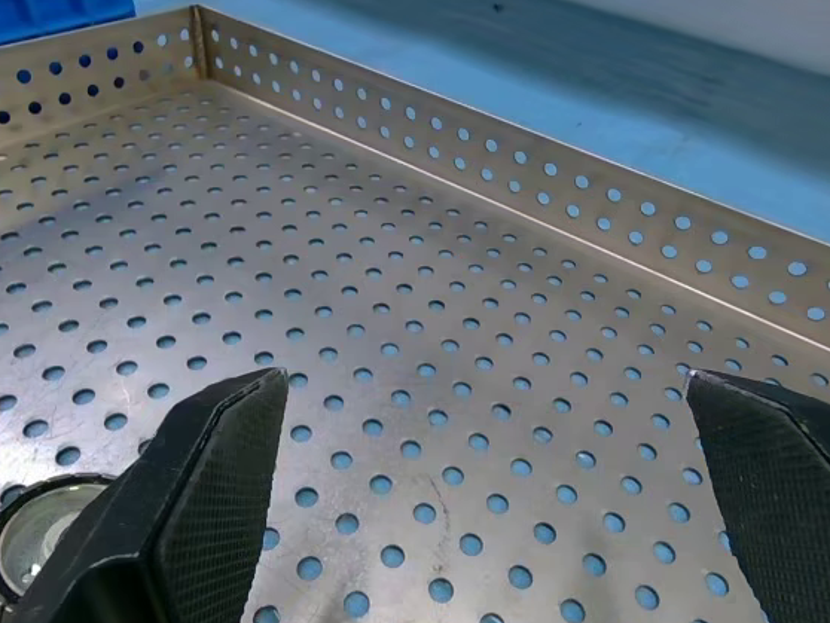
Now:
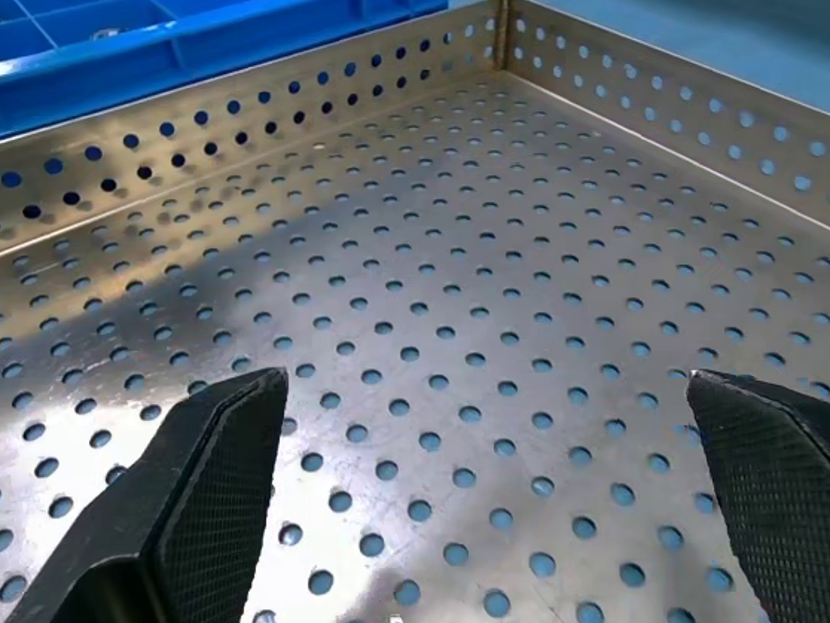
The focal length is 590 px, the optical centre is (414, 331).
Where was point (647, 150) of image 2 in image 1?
[344, 147]
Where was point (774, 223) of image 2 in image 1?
[448, 200]
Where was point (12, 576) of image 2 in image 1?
out of view
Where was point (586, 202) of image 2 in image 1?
[286, 195]
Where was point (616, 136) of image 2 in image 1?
[316, 135]
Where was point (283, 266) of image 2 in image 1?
out of view
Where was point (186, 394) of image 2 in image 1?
out of view
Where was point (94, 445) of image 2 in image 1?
out of view
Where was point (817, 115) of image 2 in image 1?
[462, 107]
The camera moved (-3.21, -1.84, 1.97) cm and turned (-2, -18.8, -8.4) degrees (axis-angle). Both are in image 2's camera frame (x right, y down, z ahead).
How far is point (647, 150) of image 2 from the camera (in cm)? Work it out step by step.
Match in image 1: (344, 147)
Lens distortion: small
With the camera's turn undone = (344, 147) rotated by (2, 18.8, 8.4) degrees = (570, 126)
Shift in x = 570 - 647 = -77 px
Pixels from centre = 570 - 414 = 156 px
Depth = (focal length × move right - pixels from centre × move ahead) / shift = (590 × (-3.21) - 156 × 1.97) / (-77) = (-1893.9 - 307.32) / (-77) = -2201.22 / (-77) = 28.6 cm
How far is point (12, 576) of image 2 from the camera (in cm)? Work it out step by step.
Match in image 1: out of view, so can't triangulate
Depth ≈ 14.5 cm
